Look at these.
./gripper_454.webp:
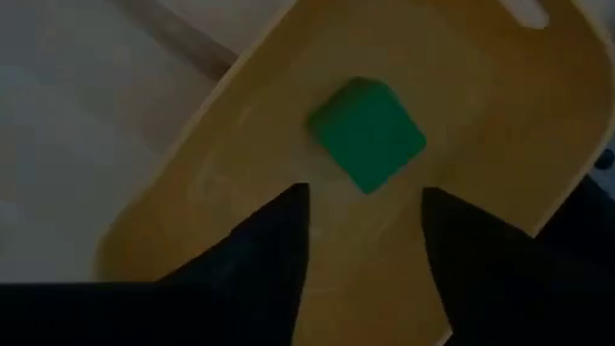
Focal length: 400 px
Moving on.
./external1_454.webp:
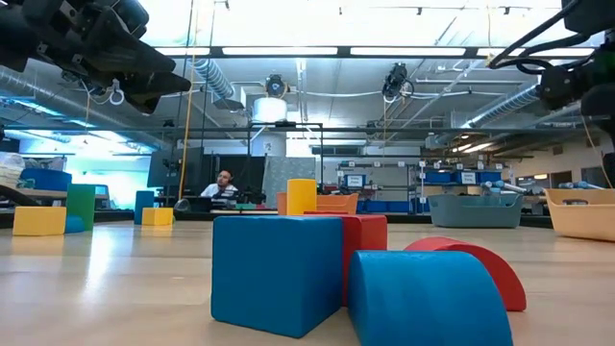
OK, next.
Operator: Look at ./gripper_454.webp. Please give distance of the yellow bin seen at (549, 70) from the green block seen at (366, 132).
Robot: 71 millimeters
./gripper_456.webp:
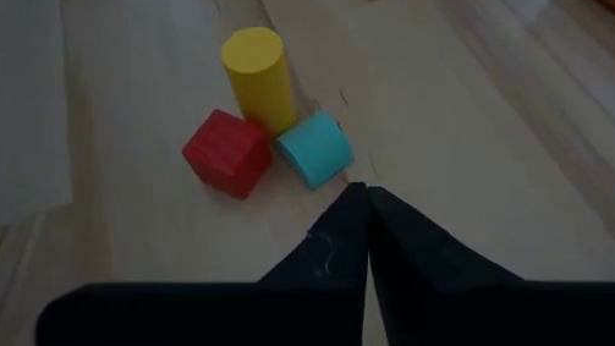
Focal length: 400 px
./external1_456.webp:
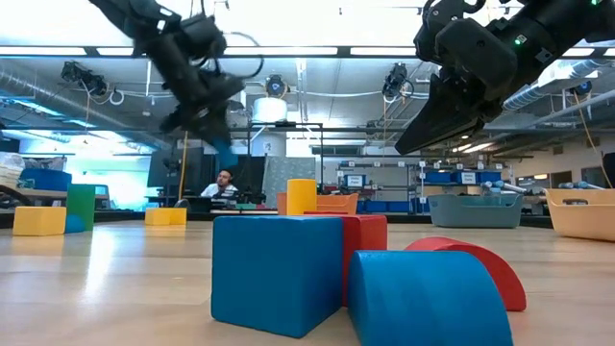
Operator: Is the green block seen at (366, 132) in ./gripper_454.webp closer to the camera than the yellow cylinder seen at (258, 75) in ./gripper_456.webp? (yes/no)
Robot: Yes
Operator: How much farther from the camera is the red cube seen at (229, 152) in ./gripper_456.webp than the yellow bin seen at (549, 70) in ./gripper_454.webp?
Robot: 47 millimeters
